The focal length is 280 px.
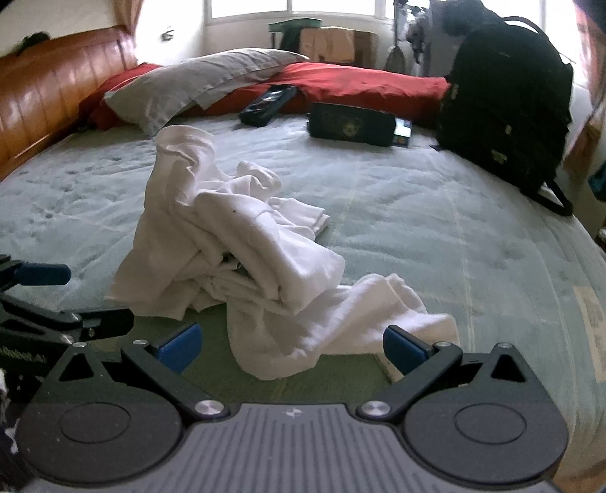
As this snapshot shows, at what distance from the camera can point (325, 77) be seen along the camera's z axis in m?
0.846

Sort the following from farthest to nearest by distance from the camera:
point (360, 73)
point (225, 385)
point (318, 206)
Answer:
point (360, 73) > point (318, 206) > point (225, 385)

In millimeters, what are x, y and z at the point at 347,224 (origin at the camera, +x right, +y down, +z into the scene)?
(66, -43, 337)

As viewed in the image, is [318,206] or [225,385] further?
[318,206]

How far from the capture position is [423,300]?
0.817 ft

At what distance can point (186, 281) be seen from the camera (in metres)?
0.225

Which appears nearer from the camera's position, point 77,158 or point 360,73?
point 77,158

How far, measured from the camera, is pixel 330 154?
0.518 m

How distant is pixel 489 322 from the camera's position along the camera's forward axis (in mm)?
228

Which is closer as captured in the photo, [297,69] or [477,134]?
[477,134]

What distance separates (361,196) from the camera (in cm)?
38.7

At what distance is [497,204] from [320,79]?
0.730 m

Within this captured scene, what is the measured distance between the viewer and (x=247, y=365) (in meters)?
0.202

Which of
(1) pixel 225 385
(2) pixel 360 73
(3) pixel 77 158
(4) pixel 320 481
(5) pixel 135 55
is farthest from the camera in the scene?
(5) pixel 135 55

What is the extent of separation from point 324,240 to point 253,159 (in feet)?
0.895

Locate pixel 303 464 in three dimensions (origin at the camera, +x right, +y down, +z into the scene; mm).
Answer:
(2, 36, 41)

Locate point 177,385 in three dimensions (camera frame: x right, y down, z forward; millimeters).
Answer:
(-30, 33, 64)

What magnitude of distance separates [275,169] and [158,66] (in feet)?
3.864

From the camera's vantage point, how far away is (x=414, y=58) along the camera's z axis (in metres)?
1.432

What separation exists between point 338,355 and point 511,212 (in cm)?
42.5

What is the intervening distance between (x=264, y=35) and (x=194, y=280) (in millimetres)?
2601

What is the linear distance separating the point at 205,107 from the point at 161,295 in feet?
2.594

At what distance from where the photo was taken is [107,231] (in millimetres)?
337
